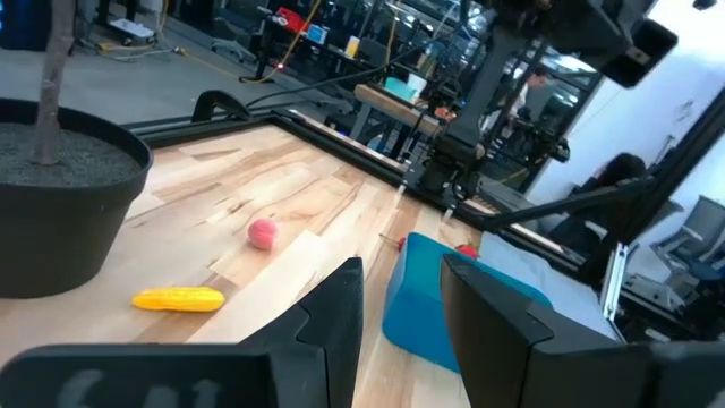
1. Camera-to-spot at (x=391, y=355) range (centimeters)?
In camera coordinates, the spot at (x=391, y=355) has a depth of 34.5 centimeters.
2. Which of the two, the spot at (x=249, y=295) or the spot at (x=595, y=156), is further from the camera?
Of the spot at (x=249, y=295) and the spot at (x=595, y=156), the one sitting further away is the spot at (x=595, y=156).
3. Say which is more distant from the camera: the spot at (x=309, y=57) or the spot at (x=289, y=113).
Comparing the spot at (x=309, y=57) with the spot at (x=289, y=113), the object at greater depth is the spot at (x=309, y=57).
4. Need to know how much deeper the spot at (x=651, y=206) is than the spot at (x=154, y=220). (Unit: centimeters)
The range offset of the spot at (x=651, y=206) beyond the spot at (x=154, y=220) is 30.4 centimeters.
